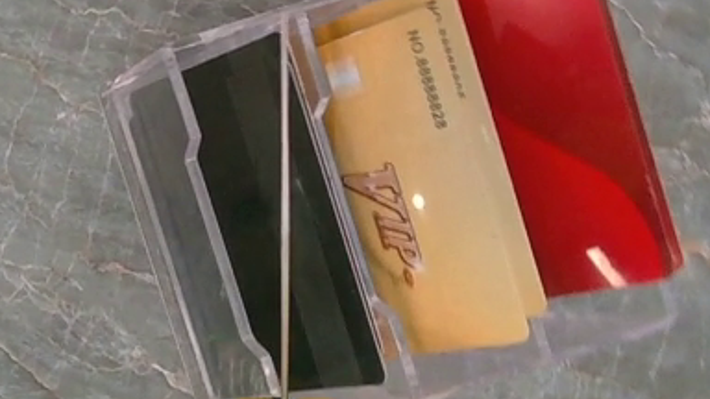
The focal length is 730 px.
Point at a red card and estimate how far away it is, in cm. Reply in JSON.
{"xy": [537, 13], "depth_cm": 17.7}
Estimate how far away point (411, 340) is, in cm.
19.2
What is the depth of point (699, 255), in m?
0.253
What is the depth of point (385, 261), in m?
0.191
